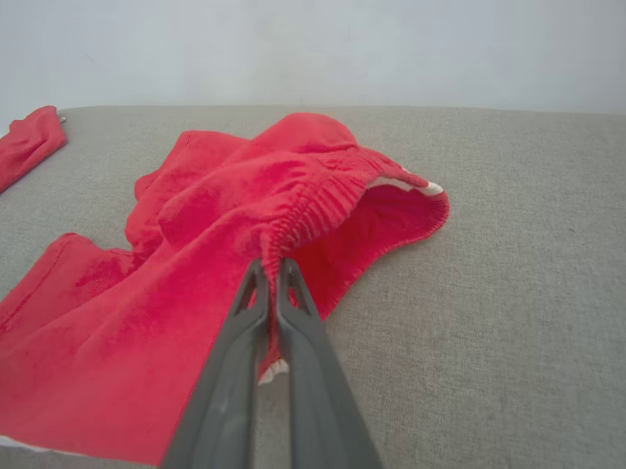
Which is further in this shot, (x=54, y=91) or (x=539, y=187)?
(x=54, y=91)

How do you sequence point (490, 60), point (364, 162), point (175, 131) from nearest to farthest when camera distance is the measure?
point (364, 162) < point (175, 131) < point (490, 60)

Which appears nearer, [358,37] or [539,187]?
[539,187]

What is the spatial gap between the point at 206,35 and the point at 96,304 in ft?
1.571

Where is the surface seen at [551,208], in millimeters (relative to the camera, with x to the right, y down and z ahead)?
(166, -18, 235)

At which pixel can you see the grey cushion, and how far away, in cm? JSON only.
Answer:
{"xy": [519, 292], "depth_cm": 19.6}

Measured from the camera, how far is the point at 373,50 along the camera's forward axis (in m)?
0.457

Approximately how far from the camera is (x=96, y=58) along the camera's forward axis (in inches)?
22.86

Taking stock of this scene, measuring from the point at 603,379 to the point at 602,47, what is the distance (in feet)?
1.355

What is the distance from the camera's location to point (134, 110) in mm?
418

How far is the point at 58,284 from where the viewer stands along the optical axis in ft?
0.733

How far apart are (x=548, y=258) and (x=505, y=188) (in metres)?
0.065

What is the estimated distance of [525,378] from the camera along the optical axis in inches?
6.66

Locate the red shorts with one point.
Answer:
(148, 326)

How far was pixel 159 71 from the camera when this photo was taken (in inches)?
22.37

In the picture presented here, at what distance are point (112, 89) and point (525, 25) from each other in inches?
28.11

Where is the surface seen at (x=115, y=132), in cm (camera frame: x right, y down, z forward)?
(-24.8, -12.9, 37.8)

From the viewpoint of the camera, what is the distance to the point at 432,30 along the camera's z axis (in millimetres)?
422

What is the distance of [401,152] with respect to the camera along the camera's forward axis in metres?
0.294
